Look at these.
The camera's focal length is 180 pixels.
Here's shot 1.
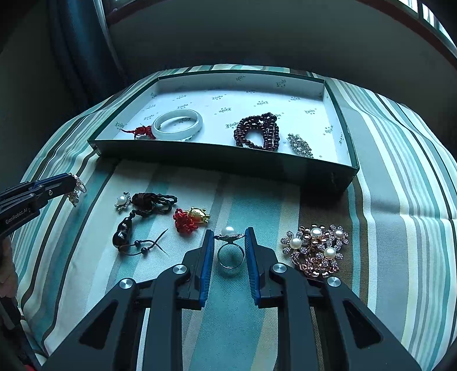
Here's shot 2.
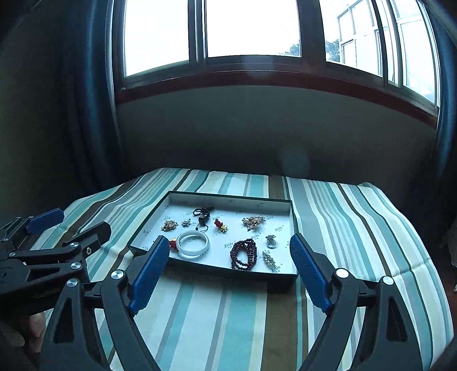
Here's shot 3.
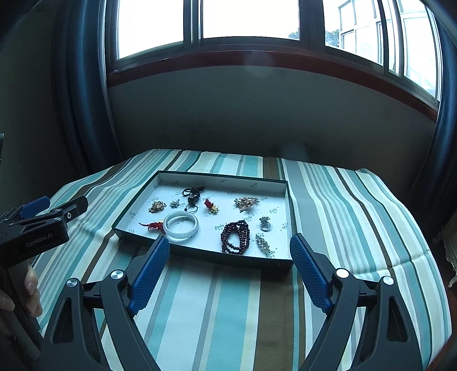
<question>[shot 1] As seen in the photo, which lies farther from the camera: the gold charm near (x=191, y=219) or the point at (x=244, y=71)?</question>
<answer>point at (x=244, y=71)</answer>
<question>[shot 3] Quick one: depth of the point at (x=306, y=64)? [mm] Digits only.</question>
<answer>574</answer>
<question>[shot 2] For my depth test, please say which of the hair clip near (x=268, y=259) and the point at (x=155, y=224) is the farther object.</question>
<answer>point at (x=155, y=224)</answer>
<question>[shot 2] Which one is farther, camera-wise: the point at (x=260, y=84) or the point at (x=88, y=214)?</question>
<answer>point at (x=260, y=84)</answer>
